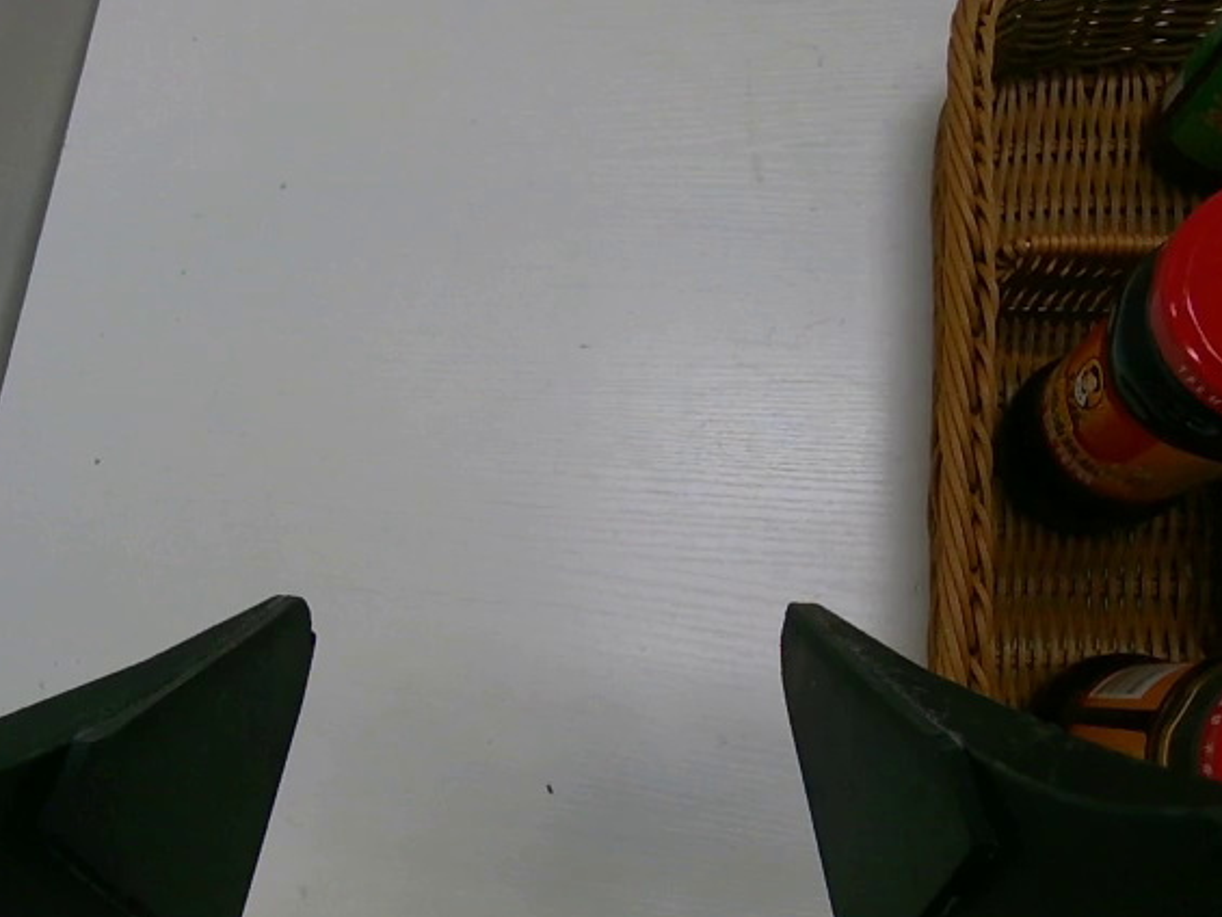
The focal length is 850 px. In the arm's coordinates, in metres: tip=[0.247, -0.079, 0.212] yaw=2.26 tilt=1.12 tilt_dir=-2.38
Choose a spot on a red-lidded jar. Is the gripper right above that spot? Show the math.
Red-lidded jar: pixel (1162, 403)
Going straight down, the gripper lands at: (632, 678)
Offset right in the picture ~ 0.146 m
Offset up in the picture ~ 0.062 m
Picture right, in the arm's axes = (cos(yaw), sin(yaw)) = (cos(2.26), sin(2.26)) = (-0.636, 0.772)
Picture up, in the arm's axes = (-sin(yaw), cos(yaw)) = (-0.772, -0.636)
Move = offset right * picture right + offset up * picture up = 0.146 * (-0.636, 0.772) + 0.062 * (-0.772, -0.636) = (-0.141, 0.073) m
Target = tip + move = (0.247, -0.079) + (-0.141, 0.073) = (0.106, -0.006) m
Length of the move = sqrt((-0.141)**2 + 0.073**2) = 0.159 m
Lined up (within 0.02 m)? 0.159 >= 0.02, so no
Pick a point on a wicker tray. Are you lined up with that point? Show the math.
Wicker tray: pixel (1052, 202)
Going straight down, the gripper lands at: (632, 678)
Offset right in the picture ~ 0.176 m
Offset up in the picture ~ 0.191 m
Picture right, in the arm's axes = (cos(yaw), sin(yaw)) = (cos(2.26), sin(2.26)) = (-0.636, 0.772)
Picture up, in the arm's axes = (-sin(yaw), cos(yaw)) = (-0.772, -0.636)
Move = offset right * picture right + offset up * picture up = 0.176 * (-0.636, 0.772) + 0.191 * (-0.772, -0.636) = (-0.259, 0.014) m
Target = tip + move = (0.247, -0.079) + (-0.259, 0.014) = (-0.012, -0.065) m
Length of the move = sqrt((-0.259)**2 + 0.014**2) = 0.259 m
Lined up (within 0.02 m)? 0.259 >= 0.02, so no
